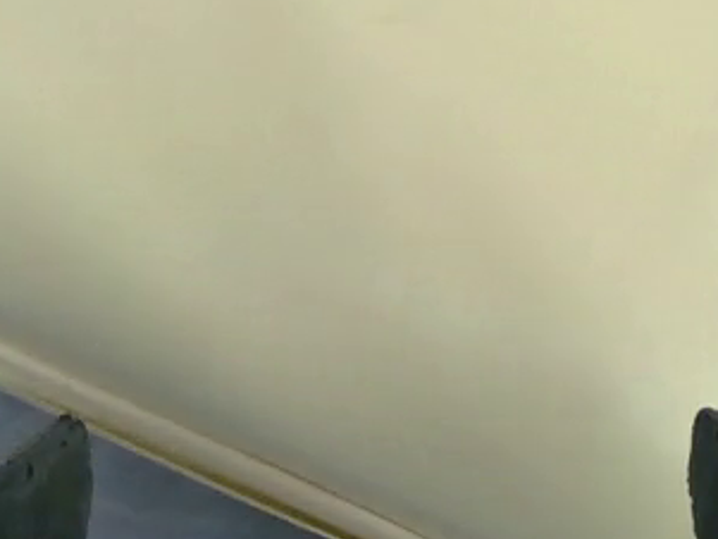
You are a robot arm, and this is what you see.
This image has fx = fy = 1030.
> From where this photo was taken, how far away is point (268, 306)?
27.6 cm
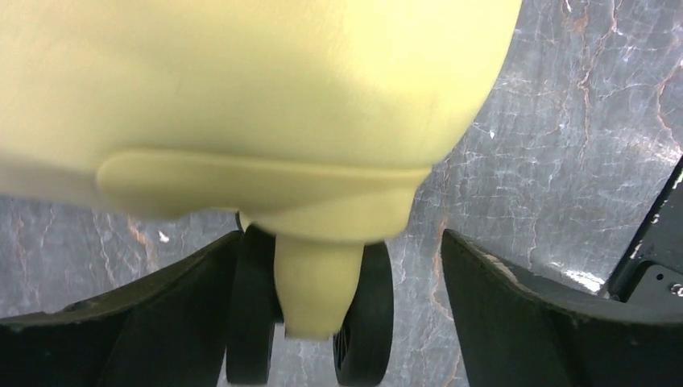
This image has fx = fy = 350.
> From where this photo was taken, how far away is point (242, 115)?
7.0 cm
